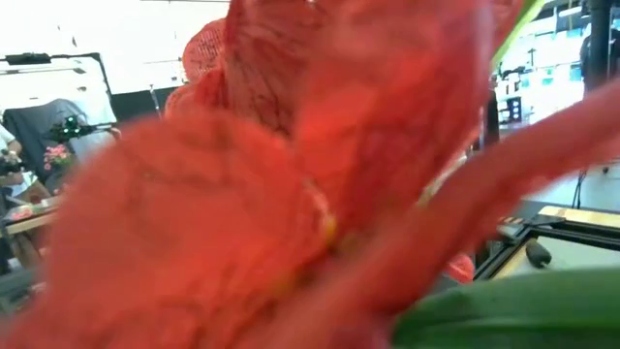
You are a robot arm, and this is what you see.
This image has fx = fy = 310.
<question>How far away from the viewer does the spot at (152, 71) sit?
a. 2.9 m
b. 0.4 m
c. 1.5 m
d. 0.8 m</question>
<answer>a</answer>
<question>I'd like to know the distance between the spot at (501, 237) and the spot at (73, 29).
a. 1.0 m
b. 1.8 m
c. 0.5 m
d. 3.3 m</question>
<answer>d</answer>
<question>What's the distance to the spot at (101, 108) from the camera position?
a. 2.6 m
b. 1.4 m
c. 0.4 m
d. 0.7 m</question>
<answer>a</answer>
<question>Distance of the spot at (501, 237) from the lens?
a. 0.6 m
b. 1.2 m
c. 0.9 m</question>
<answer>a</answer>
<question>From this vantage point, how far off is the spot at (138, 109)?
a. 1.9 m
b. 4.0 m
c. 5.8 m
d. 2.8 m</question>
<answer>d</answer>
<question>Find the distance between the spot at (73, 29) and the camera.
a. 1.6 m
b. 2.5 m</question>
<answer>b</answer>
